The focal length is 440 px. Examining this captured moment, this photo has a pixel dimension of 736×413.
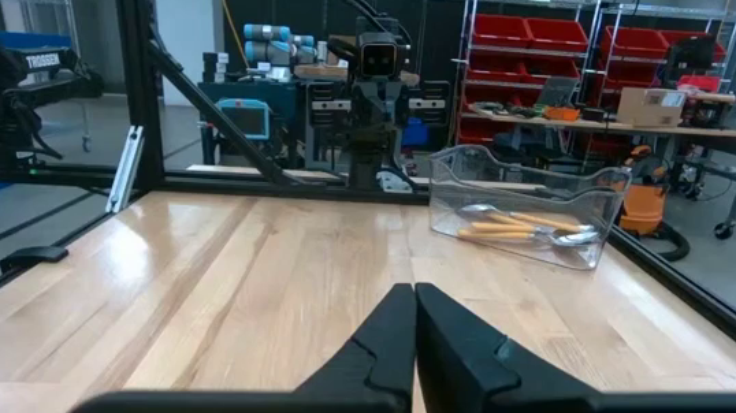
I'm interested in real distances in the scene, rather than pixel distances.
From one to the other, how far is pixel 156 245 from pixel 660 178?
11.552 feet

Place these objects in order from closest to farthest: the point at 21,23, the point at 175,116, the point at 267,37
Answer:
the point at 267,37 → the point at 175,116 → the point at 21,23

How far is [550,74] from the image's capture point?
369.3 cm

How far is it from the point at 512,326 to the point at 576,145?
3486 mm

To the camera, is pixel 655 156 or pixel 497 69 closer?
pixel 655 156

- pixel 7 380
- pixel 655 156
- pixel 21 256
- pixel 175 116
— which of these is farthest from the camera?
pixel 175 116

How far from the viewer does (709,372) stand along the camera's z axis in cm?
36.6

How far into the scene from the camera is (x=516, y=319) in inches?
16.58

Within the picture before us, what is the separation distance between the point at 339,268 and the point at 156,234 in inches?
9.11

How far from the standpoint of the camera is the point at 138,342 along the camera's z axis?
0.34 metres

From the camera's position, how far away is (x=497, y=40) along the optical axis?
3568 mm

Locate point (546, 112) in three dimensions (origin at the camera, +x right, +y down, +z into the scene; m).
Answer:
(1.340, -0.700, 3.324)

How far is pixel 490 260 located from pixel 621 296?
14.8 cm

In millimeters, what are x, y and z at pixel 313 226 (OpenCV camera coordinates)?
(-73, 27, 600)

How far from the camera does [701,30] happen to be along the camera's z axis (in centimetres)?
371.4

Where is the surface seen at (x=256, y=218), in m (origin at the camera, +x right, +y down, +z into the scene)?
(-0.153, 0.017, 0.611)

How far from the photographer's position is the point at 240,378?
1.030 feet

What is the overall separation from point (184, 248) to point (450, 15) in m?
3.72

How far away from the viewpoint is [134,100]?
71.4 cm

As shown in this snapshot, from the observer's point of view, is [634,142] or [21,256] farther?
[634,142]

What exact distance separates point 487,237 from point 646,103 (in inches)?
118.27

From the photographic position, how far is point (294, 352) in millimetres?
347

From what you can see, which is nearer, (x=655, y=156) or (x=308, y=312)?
(x=308, y=312)
